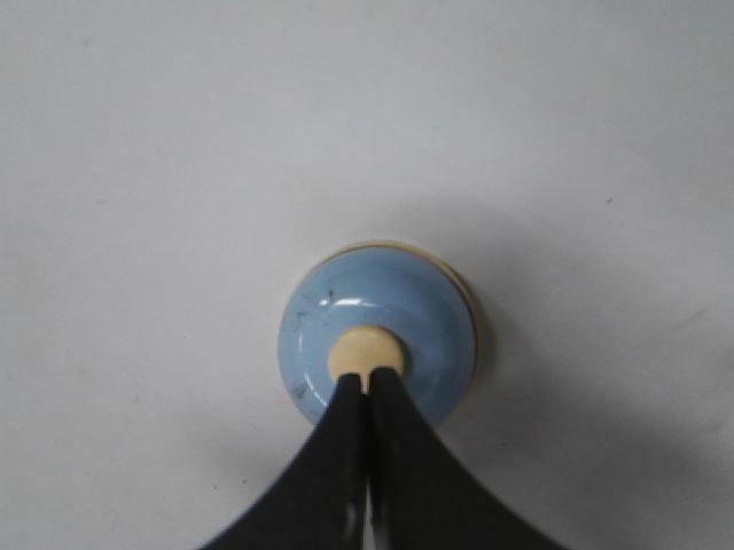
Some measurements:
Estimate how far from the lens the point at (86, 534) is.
7.9 in
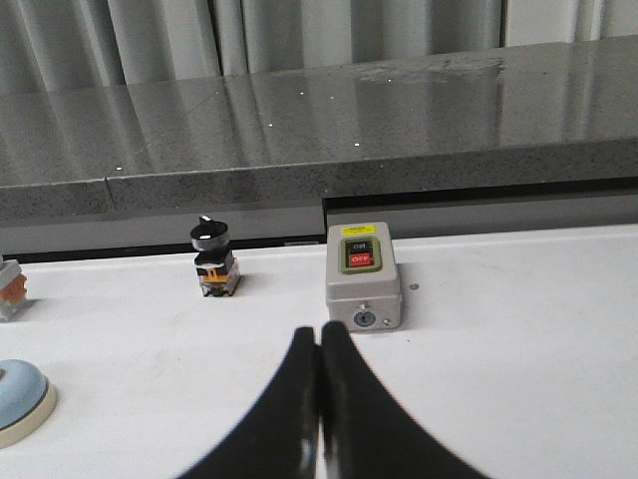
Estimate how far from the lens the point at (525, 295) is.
16.4 in
